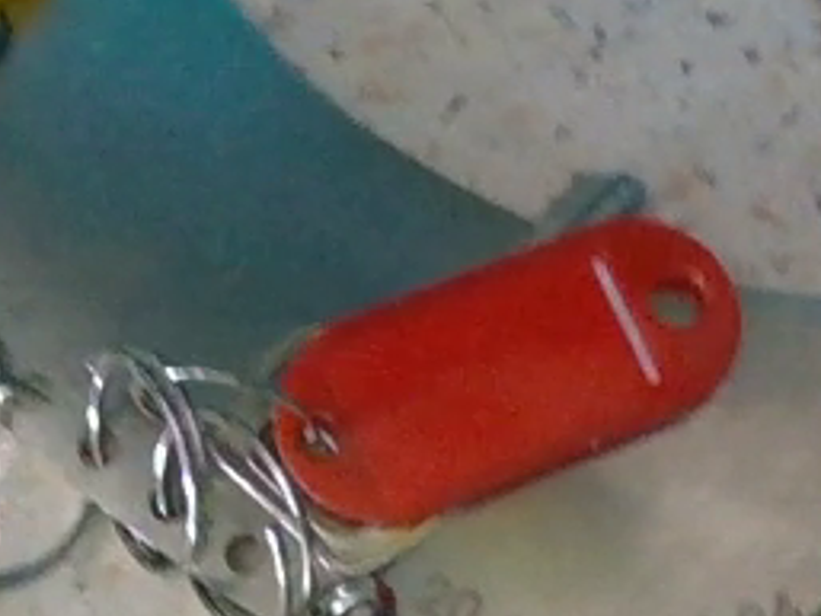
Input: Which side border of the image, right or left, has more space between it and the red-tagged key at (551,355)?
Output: left
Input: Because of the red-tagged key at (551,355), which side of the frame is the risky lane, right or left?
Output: right
